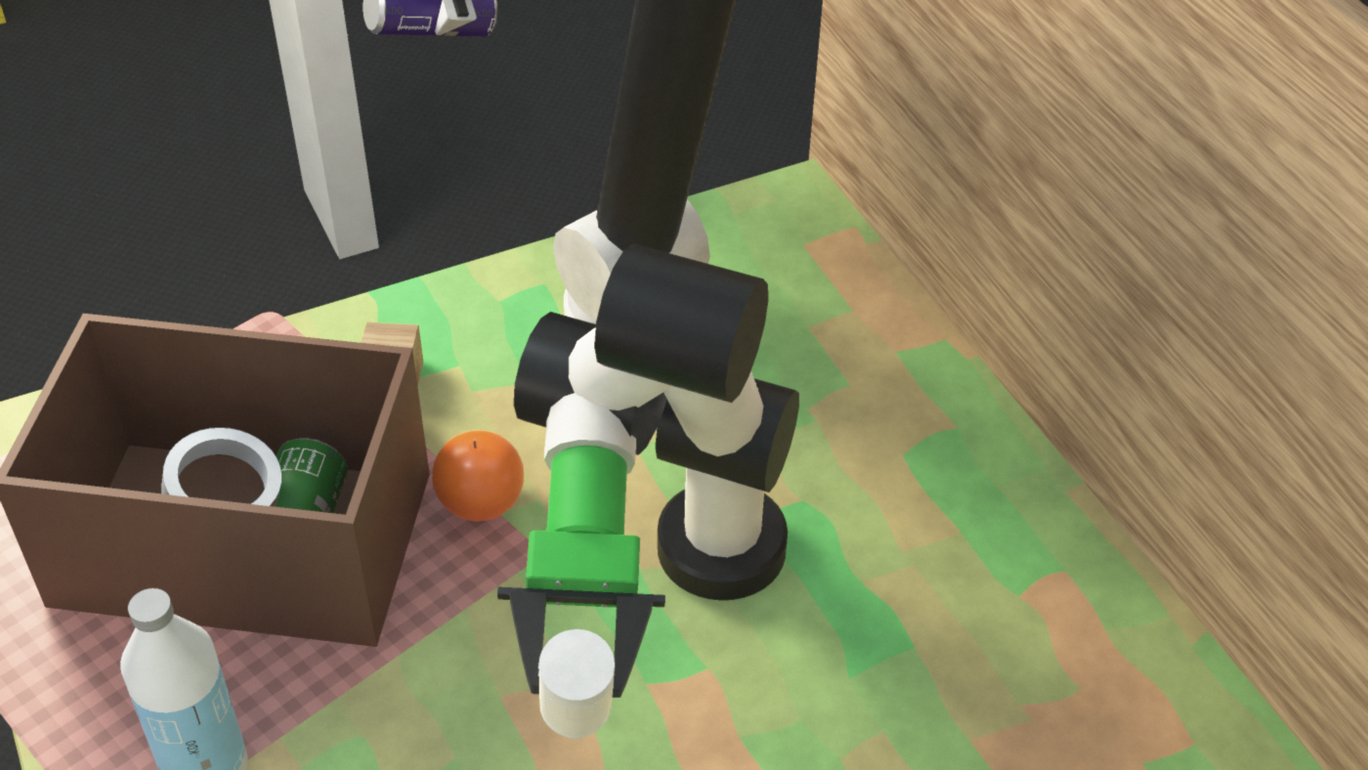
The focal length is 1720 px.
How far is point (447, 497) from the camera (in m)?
1.557
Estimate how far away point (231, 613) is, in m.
1.490
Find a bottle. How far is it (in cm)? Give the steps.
Position in the image: (576, 683)
Edge pixels: (539, 684), (613, 684)
Span in the image = 613 - 539 = 74 px
True span ≈ 4.9 cm
Distance = focal length × true span / span in the image = 1720 × 4.9 / 74 = 113.9 cm
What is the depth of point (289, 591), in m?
1.455
